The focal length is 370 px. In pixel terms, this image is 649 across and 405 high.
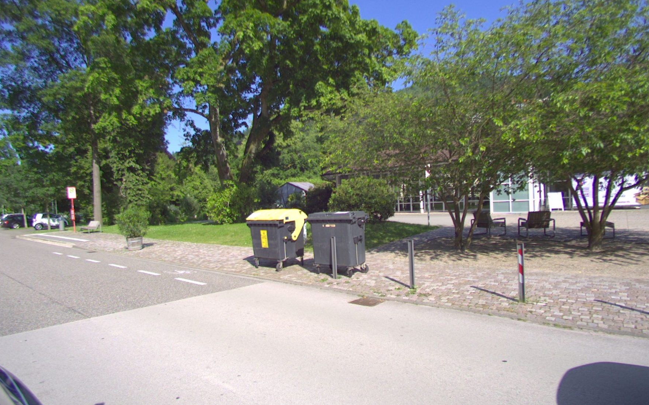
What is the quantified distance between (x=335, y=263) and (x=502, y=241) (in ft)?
19.4

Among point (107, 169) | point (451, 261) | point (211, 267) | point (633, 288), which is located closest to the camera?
point (633, 288)

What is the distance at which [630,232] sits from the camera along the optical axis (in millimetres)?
11049

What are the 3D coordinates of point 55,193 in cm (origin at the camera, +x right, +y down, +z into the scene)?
(-2350, -79, 3123)

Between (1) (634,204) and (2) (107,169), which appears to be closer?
(1) (634,204)

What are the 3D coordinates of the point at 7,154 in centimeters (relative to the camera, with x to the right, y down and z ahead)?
(-5486, -813, 6167)

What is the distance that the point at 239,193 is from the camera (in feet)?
66.1

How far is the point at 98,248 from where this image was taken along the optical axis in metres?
15.9

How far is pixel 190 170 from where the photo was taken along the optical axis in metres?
24.1

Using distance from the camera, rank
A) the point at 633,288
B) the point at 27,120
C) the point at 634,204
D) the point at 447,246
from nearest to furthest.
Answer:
the point at 633,288
the point at 447,246
the point at 634,204
the point at 27,120

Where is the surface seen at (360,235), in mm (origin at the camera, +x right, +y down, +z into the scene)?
(774, 682, 7893)

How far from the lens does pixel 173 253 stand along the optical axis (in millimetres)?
12996

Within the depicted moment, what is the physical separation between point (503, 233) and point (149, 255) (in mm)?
12181

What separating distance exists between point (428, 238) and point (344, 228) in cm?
580

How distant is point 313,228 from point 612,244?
303 inches

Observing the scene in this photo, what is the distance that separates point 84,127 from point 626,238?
1283 inches

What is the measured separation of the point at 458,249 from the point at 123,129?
1080 inches

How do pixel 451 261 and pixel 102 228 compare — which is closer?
pixel 451 261

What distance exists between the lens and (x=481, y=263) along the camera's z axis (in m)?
8.27

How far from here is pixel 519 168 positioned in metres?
8.27

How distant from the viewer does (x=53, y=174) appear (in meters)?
29.8

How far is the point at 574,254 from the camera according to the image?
8475mm

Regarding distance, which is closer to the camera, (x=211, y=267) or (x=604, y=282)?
(x=604, y=282)
